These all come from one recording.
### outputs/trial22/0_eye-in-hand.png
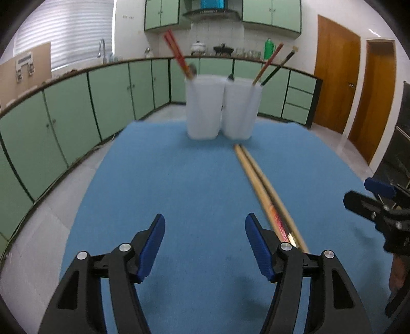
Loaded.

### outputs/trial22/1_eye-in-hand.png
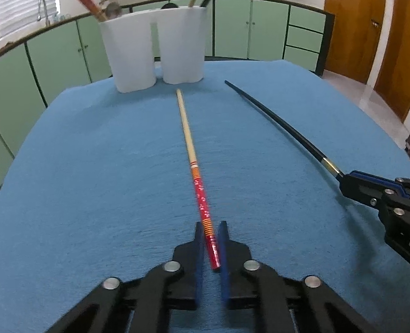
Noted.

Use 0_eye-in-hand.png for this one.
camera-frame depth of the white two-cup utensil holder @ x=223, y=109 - 28.6 cm
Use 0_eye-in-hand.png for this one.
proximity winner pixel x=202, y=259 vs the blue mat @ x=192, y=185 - pixel x=202, y=259
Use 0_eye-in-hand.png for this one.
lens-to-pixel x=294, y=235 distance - 15.3 cm
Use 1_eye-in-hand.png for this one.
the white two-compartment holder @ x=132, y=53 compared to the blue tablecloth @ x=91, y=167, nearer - the blue tablecloth
